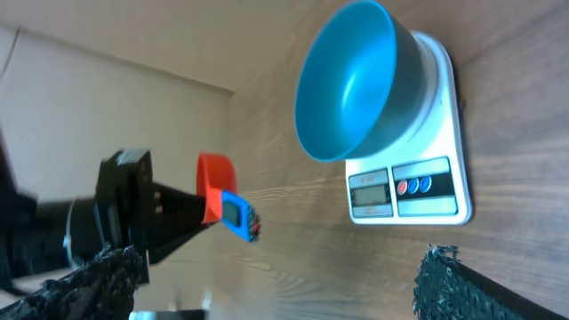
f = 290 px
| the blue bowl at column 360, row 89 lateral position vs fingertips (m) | right: 0.096 |
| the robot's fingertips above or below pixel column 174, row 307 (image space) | above |
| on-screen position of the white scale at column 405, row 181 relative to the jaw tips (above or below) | above |
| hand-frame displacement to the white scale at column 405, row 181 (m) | right: 0.130, then down: 0.078, then forward: 0.197 |
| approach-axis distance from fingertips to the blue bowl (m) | 0.293 |
